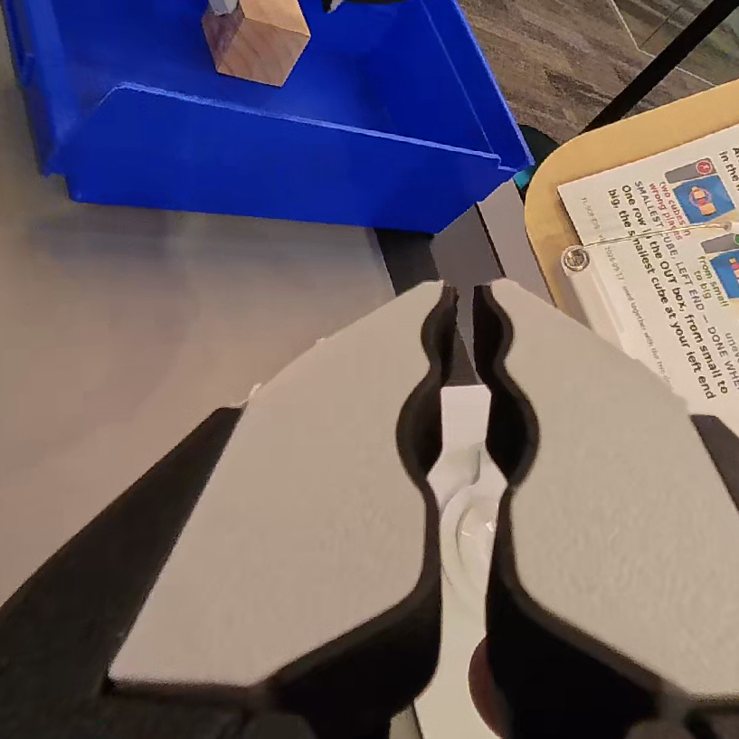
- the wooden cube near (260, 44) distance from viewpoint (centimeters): 51.3
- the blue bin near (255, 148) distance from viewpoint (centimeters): 41.0
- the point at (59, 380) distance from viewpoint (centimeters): 37.1
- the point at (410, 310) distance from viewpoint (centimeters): 11.4
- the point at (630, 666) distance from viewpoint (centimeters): 6.3
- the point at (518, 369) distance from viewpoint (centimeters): 10.0
